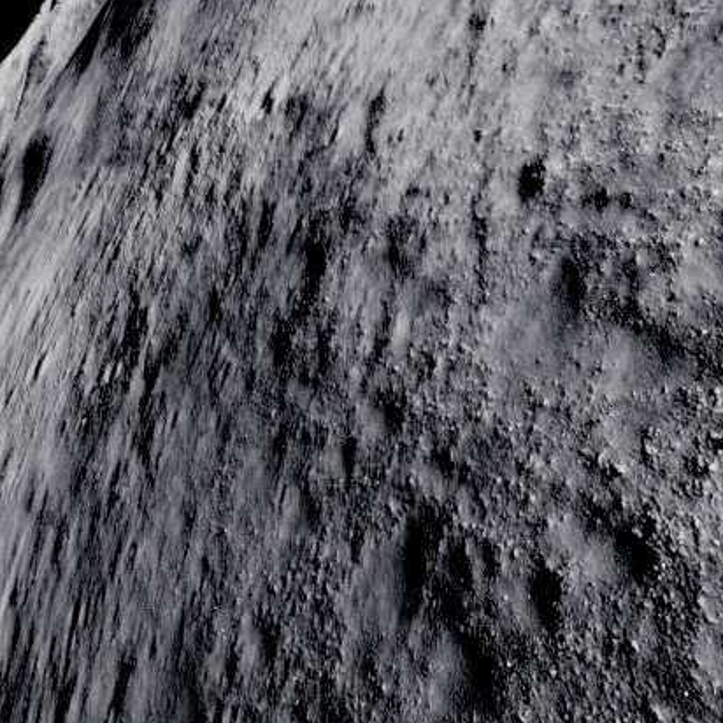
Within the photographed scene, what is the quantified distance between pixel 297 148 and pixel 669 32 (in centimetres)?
1010

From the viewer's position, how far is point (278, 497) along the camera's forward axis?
390 inches

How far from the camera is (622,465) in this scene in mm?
5817

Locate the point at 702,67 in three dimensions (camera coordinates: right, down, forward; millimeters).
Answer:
(4517, -3804, 7842)

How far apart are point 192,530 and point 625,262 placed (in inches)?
372

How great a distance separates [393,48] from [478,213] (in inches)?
314

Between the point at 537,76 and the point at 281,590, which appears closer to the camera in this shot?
the point at 281,590

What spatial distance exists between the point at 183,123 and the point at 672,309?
87.3 feet

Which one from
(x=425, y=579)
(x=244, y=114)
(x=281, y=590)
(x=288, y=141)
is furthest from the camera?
(x=244, y=114)

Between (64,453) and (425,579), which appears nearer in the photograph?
(425,579)

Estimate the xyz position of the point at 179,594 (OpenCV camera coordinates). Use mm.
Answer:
(-3638, 4704, 10858)

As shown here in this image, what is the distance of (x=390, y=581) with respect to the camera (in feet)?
24.0

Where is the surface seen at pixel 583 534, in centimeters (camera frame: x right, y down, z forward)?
(238, 187, 575)

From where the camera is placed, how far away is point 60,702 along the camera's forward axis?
1277 cm

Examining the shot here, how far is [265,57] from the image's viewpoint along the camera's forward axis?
23.6m

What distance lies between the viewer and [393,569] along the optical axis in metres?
7.36

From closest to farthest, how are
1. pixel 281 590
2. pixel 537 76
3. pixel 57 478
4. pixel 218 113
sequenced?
pixel 281 590
pixel 537 76
pixel 57 478
pixel 218 113

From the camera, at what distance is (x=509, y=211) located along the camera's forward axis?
9039mm

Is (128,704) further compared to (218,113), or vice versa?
(218,113)

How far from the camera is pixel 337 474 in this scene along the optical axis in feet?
29.6

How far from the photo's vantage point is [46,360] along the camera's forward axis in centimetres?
2519

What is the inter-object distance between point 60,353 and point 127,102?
25.9 m

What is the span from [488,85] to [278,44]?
14702 mm
